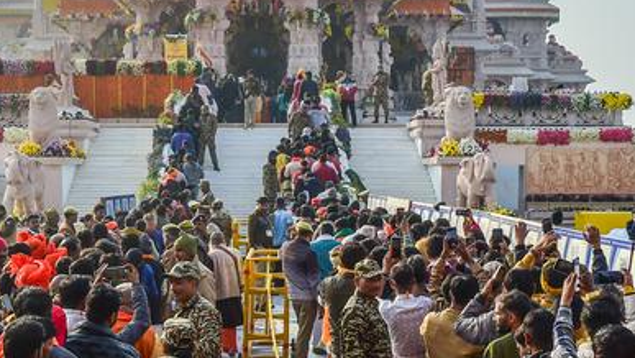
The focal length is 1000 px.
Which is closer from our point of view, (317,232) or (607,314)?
(607,314)

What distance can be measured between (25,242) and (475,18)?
162ft

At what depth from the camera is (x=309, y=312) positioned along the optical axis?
10715mm

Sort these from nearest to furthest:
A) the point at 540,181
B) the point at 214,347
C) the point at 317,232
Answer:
the point at 214,347 < the point at 317,232 < the point at 540,181

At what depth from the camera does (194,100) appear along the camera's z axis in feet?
86.9

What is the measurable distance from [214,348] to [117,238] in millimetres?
3683

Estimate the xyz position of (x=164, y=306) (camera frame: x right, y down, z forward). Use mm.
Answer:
(-1499, 1248, 9681)

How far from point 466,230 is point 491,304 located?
792 cm

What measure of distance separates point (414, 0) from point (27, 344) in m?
44.0

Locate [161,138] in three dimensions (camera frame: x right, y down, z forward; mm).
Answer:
(-4141, -1066, 26306)

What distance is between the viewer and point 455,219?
17.6 metres

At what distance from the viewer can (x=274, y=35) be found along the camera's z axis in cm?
4602

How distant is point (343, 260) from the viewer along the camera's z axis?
28.6 feet

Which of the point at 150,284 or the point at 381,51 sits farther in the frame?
the point at 381,51

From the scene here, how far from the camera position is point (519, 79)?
1948 inches

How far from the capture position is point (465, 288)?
673 cm

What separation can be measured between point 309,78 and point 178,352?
26.1m

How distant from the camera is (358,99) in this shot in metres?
43.7

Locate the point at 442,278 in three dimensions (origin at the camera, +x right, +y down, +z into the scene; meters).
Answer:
(1.17, 0.94, 9.43)

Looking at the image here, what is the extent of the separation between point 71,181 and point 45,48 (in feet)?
100

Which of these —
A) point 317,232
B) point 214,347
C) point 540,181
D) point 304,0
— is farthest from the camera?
point 304,0

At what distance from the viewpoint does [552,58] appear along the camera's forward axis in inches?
2513

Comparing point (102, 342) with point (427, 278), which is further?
point (427, 278)
